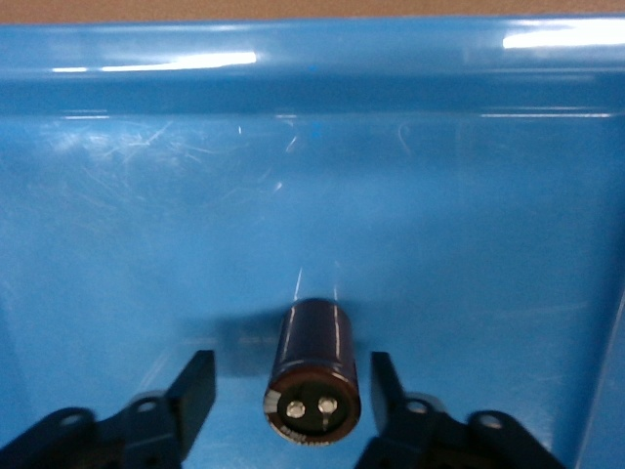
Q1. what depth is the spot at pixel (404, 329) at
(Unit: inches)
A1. About 6.2 in

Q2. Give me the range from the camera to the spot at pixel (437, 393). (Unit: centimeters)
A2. About 16.8 cm

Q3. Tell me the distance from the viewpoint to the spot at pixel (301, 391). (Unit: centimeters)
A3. About 11.3 cm

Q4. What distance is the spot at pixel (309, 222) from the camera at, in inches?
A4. About 5.7 in

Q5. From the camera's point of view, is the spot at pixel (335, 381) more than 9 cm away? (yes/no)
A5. Yes

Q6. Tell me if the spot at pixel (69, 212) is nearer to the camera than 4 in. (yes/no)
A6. No

